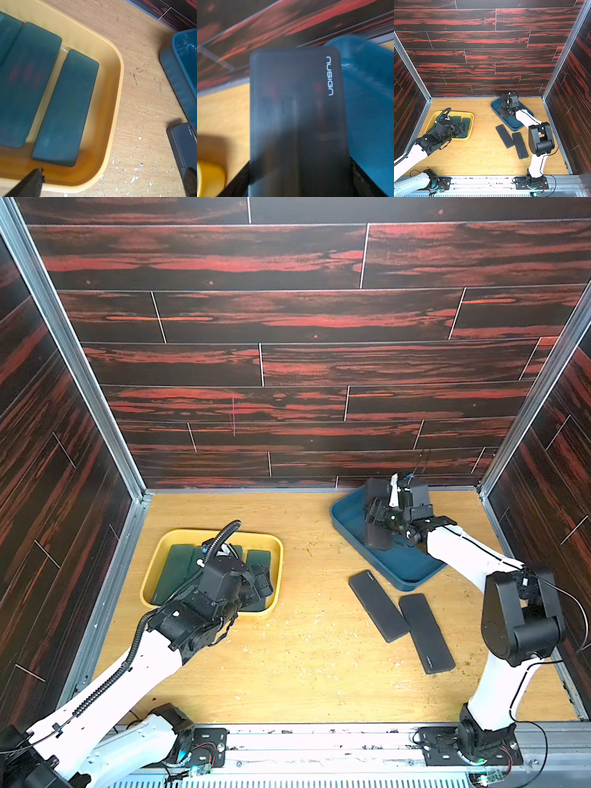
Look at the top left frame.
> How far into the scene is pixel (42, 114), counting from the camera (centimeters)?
27.0 centimeters
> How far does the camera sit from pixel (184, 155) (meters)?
0.356 meters
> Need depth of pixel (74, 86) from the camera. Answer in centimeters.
28.2 centimeters
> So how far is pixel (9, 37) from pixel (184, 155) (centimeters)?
43.8 centimeters
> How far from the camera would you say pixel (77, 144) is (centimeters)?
25.7 centimeters
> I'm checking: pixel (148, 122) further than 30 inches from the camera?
No
